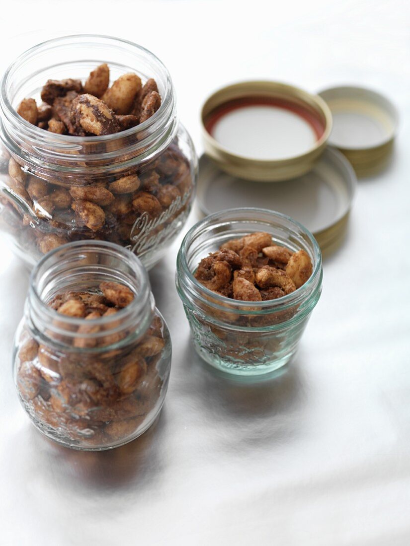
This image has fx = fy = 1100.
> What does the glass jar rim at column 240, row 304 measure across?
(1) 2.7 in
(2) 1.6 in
1
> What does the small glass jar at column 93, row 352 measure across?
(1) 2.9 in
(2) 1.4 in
1
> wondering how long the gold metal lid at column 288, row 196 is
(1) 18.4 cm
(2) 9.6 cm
2
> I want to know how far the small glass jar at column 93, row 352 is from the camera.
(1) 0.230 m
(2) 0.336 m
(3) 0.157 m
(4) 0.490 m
4
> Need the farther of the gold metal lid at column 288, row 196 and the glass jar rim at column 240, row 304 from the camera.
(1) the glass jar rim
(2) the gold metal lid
2
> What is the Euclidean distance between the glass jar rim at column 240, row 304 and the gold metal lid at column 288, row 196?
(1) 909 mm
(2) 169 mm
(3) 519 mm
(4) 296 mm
2
